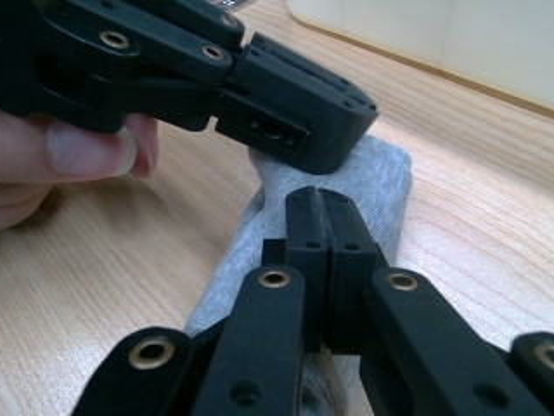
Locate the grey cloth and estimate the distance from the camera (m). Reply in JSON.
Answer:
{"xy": [352, 196], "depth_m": 0.095}

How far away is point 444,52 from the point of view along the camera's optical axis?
0.551 feet

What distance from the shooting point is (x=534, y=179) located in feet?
0.451

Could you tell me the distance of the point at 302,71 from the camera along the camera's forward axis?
0.296ft

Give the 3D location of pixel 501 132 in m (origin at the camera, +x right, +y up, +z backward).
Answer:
(0.093, 0.031, -0.154)

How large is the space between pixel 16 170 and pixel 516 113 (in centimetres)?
18.4

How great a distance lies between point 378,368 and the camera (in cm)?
6.8

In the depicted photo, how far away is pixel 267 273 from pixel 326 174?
3.8 centimetres

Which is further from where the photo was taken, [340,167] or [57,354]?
[57,354]

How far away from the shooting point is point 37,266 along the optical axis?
141 millimetres

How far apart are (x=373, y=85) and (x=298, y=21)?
78 mm

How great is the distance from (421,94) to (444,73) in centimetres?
1.7

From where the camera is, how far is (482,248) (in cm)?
12.3

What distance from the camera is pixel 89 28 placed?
80 millimetres

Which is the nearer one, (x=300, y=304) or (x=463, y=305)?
(x=300, y=304)

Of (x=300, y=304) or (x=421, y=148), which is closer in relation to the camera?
(x=300, y=304)

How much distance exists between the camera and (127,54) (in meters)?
0.080

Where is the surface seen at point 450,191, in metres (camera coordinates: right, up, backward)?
(0.065, 0.006, -0.139)
